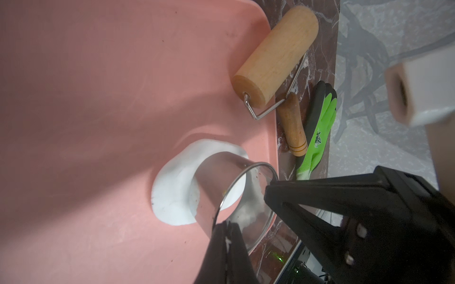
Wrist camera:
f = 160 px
Is the green glove at (319, 132) leftward or rightward of the gripper? Right
By how much should the gripper move forward to bring its tips level with the wooden roller at (275, 56) in cm? 9.5 cm
Where's the wooden roller at (275, 56) relative to the claw, left or right? Right
How much up or down, in tool terms, separates the jaws' aim from the wooden roller at (275, 56) in cm? 8.7 cm up
